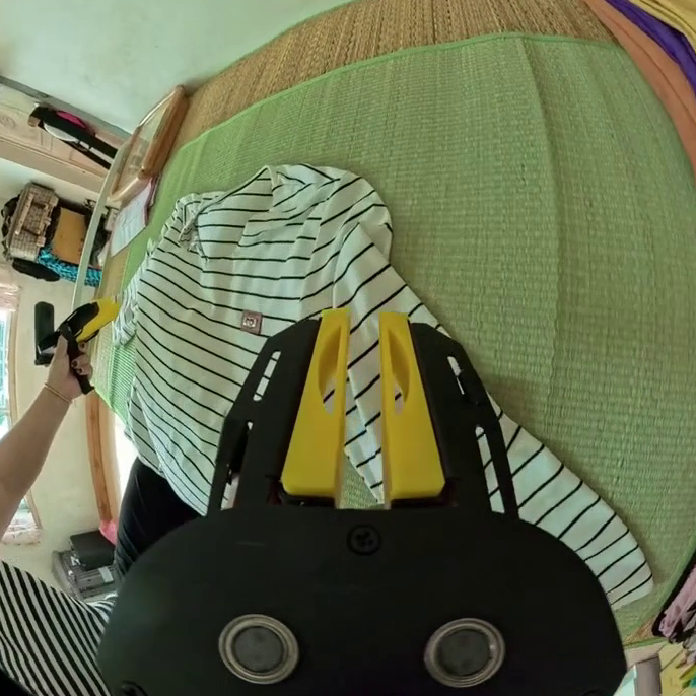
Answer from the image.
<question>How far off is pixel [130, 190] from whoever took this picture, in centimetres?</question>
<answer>60.1 cm</answer>
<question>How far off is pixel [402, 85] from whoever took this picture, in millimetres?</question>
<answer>247 mm</answer>
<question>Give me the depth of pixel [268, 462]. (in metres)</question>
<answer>0.067 m</answer>
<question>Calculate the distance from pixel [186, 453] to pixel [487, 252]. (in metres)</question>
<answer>0.480 m</answer>
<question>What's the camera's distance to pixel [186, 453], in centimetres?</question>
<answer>39.4 cm</answer>
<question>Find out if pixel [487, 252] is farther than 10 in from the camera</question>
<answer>no</answer>
